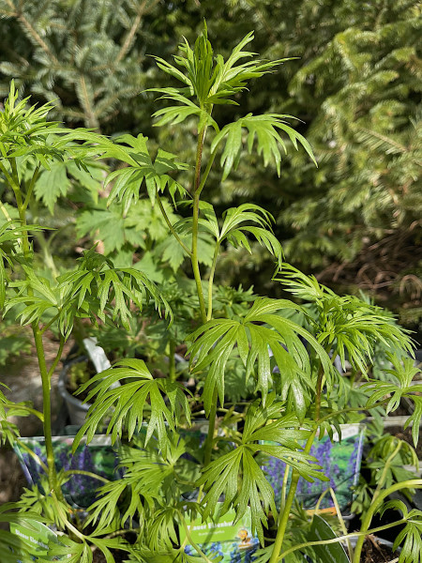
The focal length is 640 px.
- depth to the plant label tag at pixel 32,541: 63 cm
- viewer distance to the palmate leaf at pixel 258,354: 52 cm
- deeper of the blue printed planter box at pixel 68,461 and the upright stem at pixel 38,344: the blue printed planter box
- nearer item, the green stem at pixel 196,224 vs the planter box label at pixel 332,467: the green stem
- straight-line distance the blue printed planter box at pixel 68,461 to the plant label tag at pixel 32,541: 13 cm
